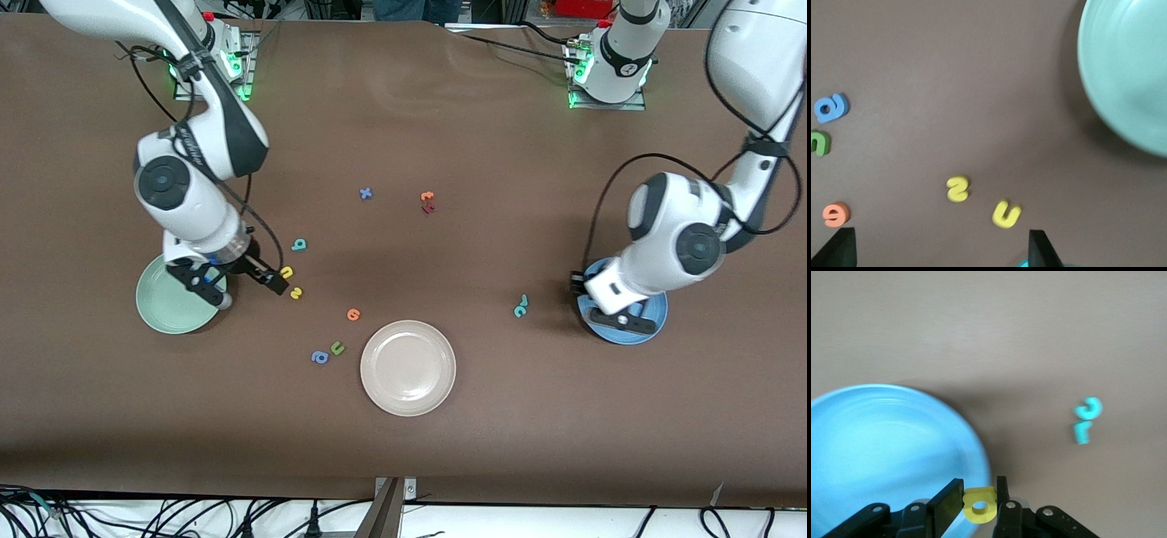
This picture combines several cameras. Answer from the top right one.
Q: how much to move the arm left or right and up or down so it lines up with the green plate at [1152, 59]
In inches, please. Number only. Use signs: + is left and down.
A: (-7.2, -4.3)
Q: How far does the TCP still need to travel forward to reach the level of the green plate at [1152, 59]? In inches, please. Number only.
A: 4.4
